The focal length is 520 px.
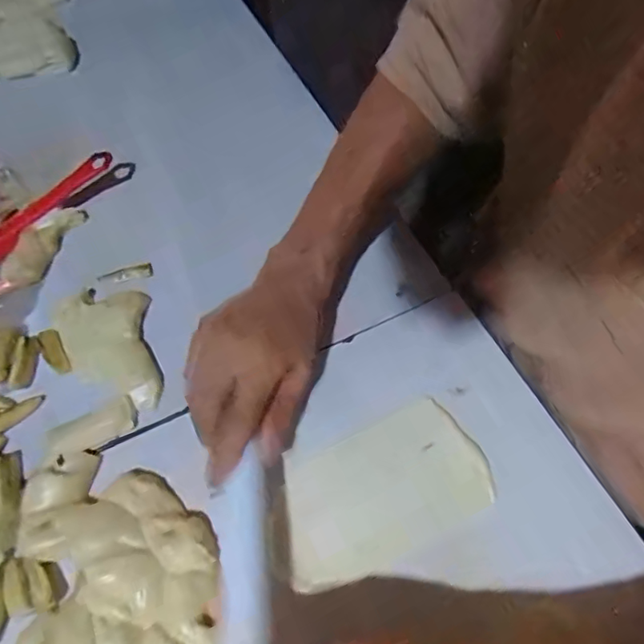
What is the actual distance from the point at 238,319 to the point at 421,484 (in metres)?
0.173

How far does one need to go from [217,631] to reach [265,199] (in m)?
0.597

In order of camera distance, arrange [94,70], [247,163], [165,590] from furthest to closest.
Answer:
[247,163] > [94,70] > [165,590]

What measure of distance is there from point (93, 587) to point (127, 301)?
21.2 centimetres

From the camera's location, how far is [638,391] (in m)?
0.311

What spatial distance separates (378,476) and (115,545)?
0.178 meters

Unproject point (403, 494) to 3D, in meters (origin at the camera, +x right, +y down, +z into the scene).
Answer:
(0.057, 0.121, 0.368)

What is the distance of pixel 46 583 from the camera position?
333mm

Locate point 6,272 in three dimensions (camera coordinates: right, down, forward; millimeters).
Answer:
(-261, -41, 433)

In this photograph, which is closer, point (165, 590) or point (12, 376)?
point (165, 590)

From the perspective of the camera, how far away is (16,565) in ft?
1.091

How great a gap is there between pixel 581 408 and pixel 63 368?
383mm

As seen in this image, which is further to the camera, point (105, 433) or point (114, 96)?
point (114, 96)

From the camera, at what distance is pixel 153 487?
0.360 meters

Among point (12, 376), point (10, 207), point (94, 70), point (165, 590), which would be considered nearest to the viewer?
point (165, 590)

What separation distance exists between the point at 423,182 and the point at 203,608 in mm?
324

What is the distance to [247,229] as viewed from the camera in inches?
31.98

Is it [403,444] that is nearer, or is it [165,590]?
[165,590]

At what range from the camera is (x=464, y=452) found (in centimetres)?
37.4

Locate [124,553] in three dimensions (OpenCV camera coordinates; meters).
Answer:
(-0.123, 0.144, 0.325)

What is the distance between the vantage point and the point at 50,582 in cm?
33.4

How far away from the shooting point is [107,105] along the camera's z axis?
625mm

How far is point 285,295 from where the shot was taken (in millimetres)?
366
